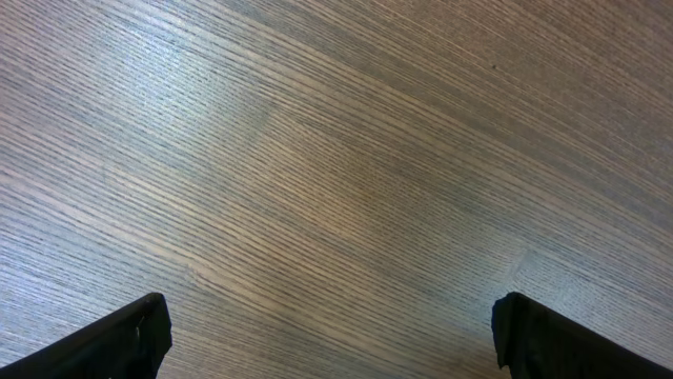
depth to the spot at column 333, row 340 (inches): 7.4
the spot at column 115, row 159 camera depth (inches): 6.4
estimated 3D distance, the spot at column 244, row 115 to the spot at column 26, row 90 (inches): 3.9
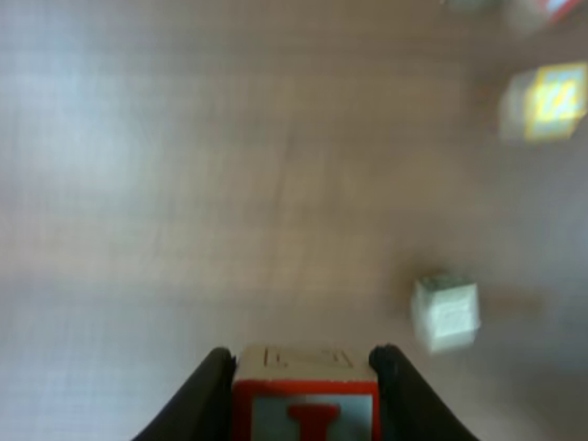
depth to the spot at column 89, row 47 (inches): 10.1
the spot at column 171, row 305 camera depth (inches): 11.1
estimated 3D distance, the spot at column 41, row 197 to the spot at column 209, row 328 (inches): 5.3
